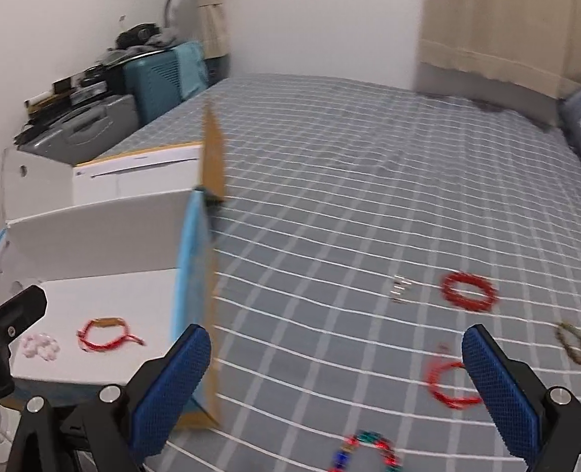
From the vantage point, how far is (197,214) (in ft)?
1.052

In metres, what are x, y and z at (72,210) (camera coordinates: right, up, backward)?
(-0.288, 0.033, -0.334)

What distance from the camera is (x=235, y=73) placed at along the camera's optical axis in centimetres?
130.9

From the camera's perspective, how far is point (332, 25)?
3.308ft

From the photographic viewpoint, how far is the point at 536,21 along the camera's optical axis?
569 millimetres

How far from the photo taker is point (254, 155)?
0.730 metres

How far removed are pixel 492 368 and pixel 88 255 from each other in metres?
0.467

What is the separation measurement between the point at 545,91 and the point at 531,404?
3.606 ft

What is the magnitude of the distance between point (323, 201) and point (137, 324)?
1.200 ft

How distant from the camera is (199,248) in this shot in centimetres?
32.1

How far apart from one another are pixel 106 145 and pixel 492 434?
3.889ft

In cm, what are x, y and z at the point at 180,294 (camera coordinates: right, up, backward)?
(-8.8, -4.5, -23.5)

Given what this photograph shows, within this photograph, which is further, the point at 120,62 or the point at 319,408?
the point at 120,62

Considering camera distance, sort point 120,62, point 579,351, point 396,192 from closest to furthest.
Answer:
point 579,351, point 396,192, point 120,62

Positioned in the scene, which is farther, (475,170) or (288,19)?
(288,19)

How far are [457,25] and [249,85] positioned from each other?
81.5 centimetres

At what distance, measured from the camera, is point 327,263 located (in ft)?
1.370

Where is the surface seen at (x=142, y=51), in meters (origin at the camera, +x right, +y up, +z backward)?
(-0.607, 0.707, -0.968)

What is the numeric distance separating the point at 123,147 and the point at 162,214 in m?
0.660

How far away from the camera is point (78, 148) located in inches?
31.55

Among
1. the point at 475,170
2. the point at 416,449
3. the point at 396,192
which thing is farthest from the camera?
the point at 475,170

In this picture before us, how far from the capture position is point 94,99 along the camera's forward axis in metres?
0.868

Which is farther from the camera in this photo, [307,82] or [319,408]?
[307,82]
